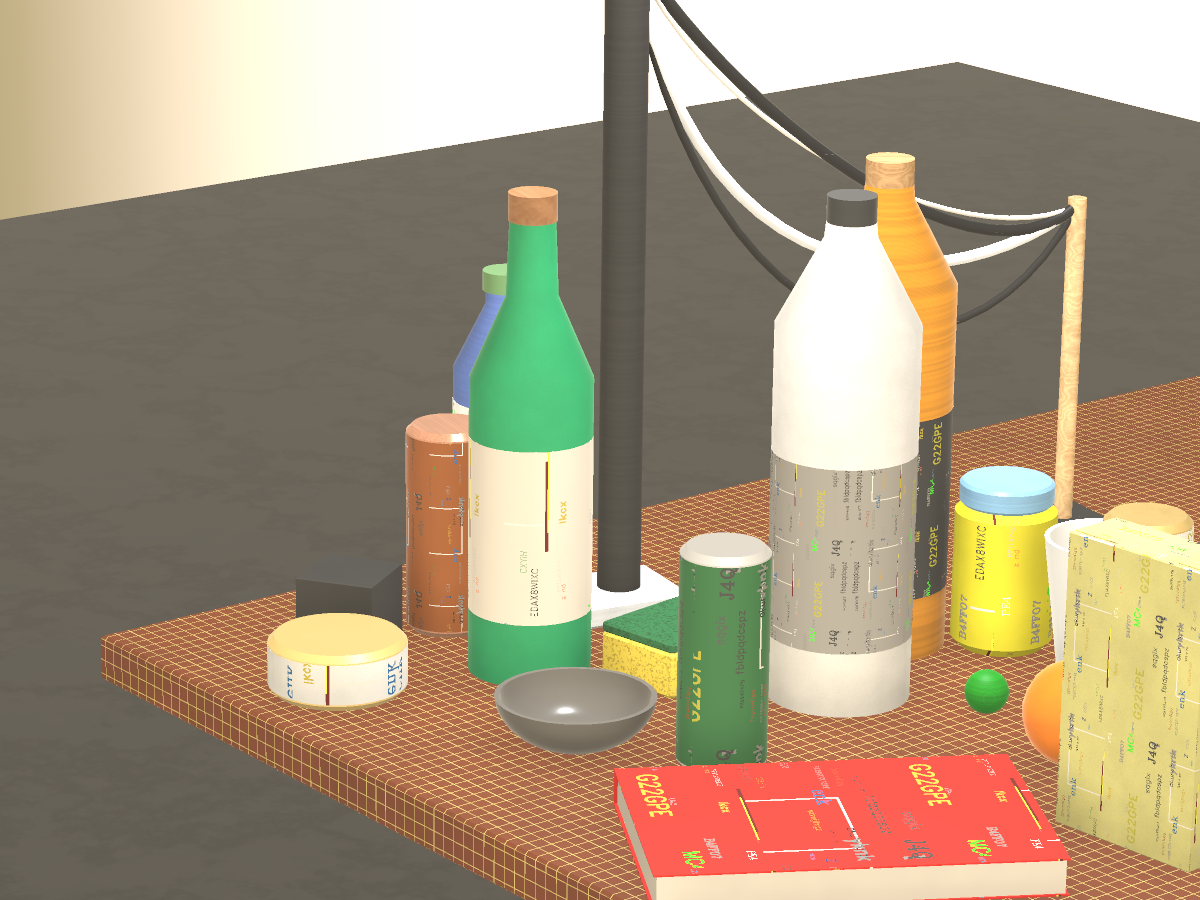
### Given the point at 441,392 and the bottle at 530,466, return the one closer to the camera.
bottle at 530,466

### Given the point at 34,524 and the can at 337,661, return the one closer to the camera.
can at 337,661

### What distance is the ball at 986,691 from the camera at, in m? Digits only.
2.50

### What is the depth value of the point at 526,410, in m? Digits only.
2.50

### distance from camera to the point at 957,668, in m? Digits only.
2.59

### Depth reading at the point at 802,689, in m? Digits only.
2.51

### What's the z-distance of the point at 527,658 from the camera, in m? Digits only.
2.55

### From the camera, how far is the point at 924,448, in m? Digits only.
2.57

